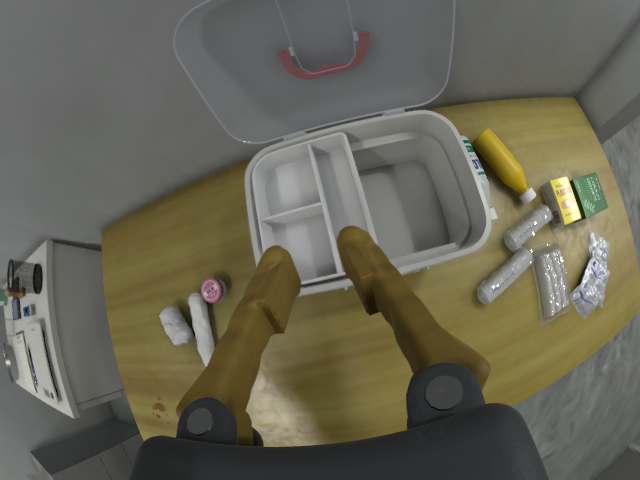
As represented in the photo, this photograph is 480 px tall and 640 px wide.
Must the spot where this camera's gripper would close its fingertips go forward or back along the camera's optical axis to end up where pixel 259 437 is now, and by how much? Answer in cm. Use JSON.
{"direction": "back", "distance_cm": 7.1}

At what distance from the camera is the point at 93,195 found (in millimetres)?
335

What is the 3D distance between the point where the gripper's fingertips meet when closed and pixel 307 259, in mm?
150

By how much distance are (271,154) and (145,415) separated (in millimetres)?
590

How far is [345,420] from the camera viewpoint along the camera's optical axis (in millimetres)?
315

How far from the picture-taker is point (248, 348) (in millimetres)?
86

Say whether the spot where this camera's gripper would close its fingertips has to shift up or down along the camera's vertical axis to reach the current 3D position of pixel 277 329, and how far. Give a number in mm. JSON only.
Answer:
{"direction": "down", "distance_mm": 29}

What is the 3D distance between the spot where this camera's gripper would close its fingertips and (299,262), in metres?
0.152

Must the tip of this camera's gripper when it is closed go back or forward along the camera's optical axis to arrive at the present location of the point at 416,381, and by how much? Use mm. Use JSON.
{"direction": "back", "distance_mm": 84}

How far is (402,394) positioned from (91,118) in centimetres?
55.5

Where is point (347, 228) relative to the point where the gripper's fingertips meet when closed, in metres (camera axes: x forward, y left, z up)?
(-0.014, -0.014, 0.016)

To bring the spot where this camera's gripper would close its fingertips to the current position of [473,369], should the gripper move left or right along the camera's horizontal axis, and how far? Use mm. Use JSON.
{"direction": "right", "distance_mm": 40}

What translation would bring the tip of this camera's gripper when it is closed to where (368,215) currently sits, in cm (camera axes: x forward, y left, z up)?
(11.1, -4.9, 3.5)

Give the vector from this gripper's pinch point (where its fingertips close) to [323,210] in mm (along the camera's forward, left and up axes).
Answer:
(122, -5, 41)

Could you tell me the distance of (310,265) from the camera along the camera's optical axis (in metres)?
0.282

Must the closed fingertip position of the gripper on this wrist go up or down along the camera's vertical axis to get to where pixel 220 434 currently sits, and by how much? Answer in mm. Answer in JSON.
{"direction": "down", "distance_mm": 40}

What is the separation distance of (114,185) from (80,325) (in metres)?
0.432

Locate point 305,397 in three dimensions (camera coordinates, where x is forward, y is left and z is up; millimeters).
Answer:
(331, 22, -236)

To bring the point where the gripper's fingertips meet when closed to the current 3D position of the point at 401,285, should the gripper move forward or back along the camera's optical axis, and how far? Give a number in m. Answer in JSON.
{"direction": "back", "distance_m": 0.049}

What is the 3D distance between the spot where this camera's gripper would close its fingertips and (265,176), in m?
0.202
